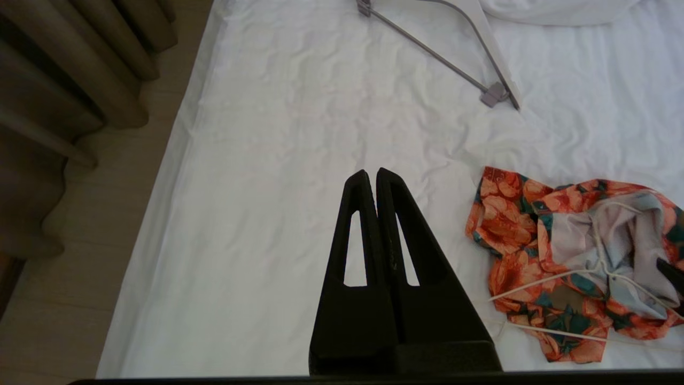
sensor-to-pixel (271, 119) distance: 0.650 meters
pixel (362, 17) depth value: 0.728 meters
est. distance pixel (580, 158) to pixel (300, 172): 0.525 meters
